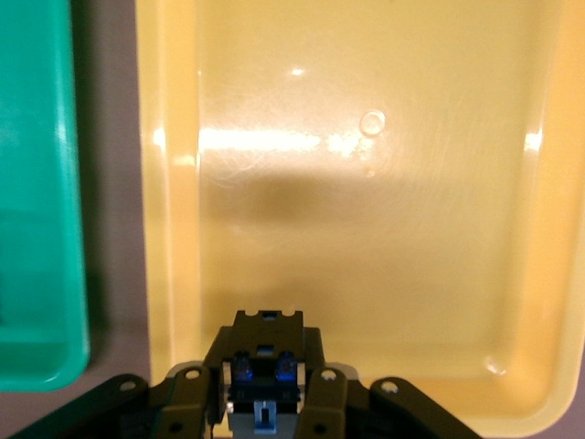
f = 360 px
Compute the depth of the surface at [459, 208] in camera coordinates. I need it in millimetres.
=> Roughly 230 mm from the viewpoint.
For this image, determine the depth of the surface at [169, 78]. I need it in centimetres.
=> Approximately 19.9 cm.
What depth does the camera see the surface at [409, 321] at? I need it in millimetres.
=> It's 242 mm away.
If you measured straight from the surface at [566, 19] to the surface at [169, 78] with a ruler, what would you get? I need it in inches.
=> Looks like 9.3 in.
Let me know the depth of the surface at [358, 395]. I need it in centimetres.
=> Maybe 11.3 cm.
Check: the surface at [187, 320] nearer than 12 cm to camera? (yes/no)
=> no
